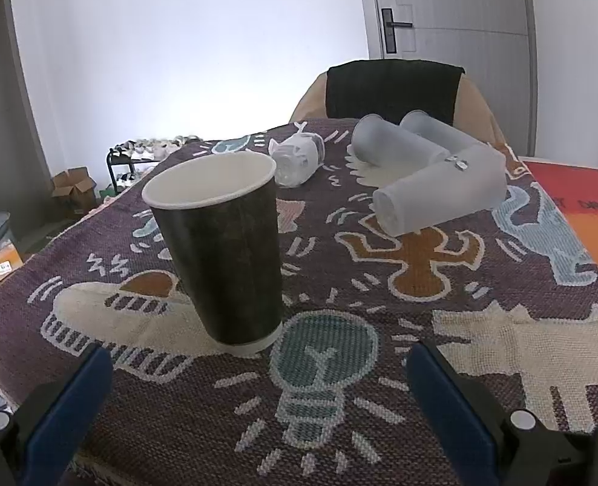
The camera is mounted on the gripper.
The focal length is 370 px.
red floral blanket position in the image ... no red floral blanket in view
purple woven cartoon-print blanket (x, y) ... (379, 427)
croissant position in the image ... can't see any croissant
